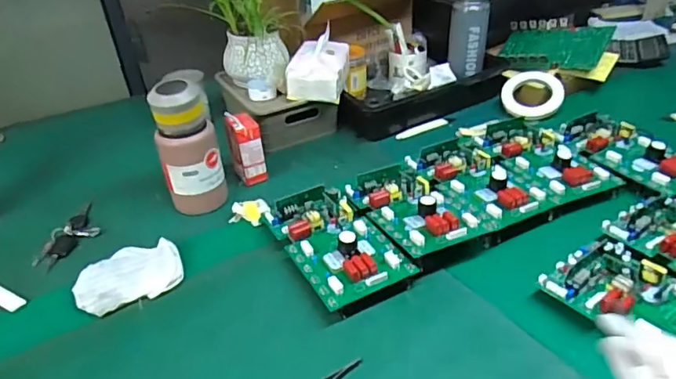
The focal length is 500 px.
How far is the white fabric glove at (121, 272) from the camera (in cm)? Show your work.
Endpoints: (72, 295), (181, 257)
Actual size ≈ 15.3 cm
Size in the image = √((181 - 72)² + (295 - 257)²) = 115 px
Distance = focal length · actual size / size in the image = 500 · 15.3 / 115 = 66.5 cm
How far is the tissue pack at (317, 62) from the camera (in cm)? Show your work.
Endpoints: (328, 20), (328, 103)
Actual size ≈ 15.4 cm
Size in the image = 103 - 20 = 83 px
Distance = focal length · actual size / size in the image = 500 · 15.4 / 83 = 92.8 cm
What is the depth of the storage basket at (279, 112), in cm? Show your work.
Endpoints: (214, 78), (337, 115)
Actual size ≈ 26.2 cm
Size in the image = √((337 - 214)² + (115 - 78)²) = 128 px
Distance = focal length · actual size / size in the image = 500 · 26.2 / 128 = 102.3 cm
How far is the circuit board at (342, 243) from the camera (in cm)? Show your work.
Endpoints: (281, 198), (377, 293)
Actual size ≈ 18.4 cm
Size in the image = √((377 - 281)² + (293 - 198)²) = 135 px
Distance = focal length · actual size / size in the image = 500 · 18.4 / 135 = 68.1 cm
